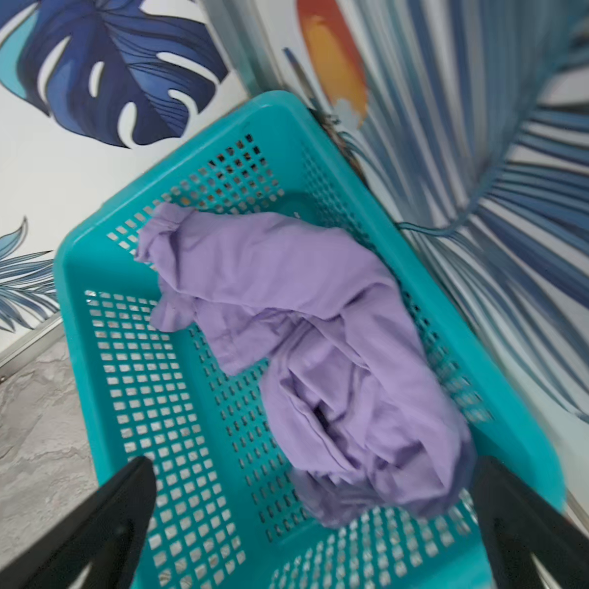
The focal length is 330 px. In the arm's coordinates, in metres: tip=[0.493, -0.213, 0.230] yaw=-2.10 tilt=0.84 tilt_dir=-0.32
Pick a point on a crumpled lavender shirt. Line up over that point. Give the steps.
Crumpled lavender shirt: pixel (310, 357)
Going straight down, the gripper lands at: (365, 443)
Gap right in the image ~ -0.040 m
Gap up in the image ~ 0.056 m
Image right, in the arm's axes = (cos(yaw), sin(yaw)) = (cos(-2.10), sin(-2.10)) = (-0.505, -0.863)
Image up, in the arm's axes = (-sin(yaw), cos(yaw)) = (0.863, -0.505)
Move = gap right * image right + gap up * image up = -0.040 * (-0.505, -0.863) + 0.056 * (0.863, -0.505) = (0.069, 0.006) m
Goal = tip + move = (0.493, -0.213) + (0.069, 0.006) = (0.562, -0.207) m
Length of the move = sqrt(0.069**2 + 0.006**2) = 0.069 m
Lined up before moving (within 0.02 m)? 0.069 >= 0.02, so no
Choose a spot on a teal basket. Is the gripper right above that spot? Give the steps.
Teal basket: pixel (147, 388)
Going straight down, the gripper lands at: (365, 443)
Gap right in the image ~ -0.190 m
Gap up in the image ~ 0.035 m
Image right, in the arm's axes = (cos(yaw), sin(yaw)) = (cos(-2.10), sin(-2.10)) = (-0.505, -0.863)
Image up, in the arm's axes = (-sin(yaw), cos(yaw)) = (0.863, -0.505)
Move = gap right * image right + gap up * image up = -0.190 * (-0.505, -0.863) + 0.035 * (0.863, -0.505) = (0.126, 0.146) m
Goal = tip + move = (0.493, -0.213) + (0.126, 0.146) = (0.619, -0.067) m
Length of the move = sqrt(0.126**2 + 0.146**2) = 0.193 m
Lined up (within 0.02 m)? 0.193 >= 0.02, so no
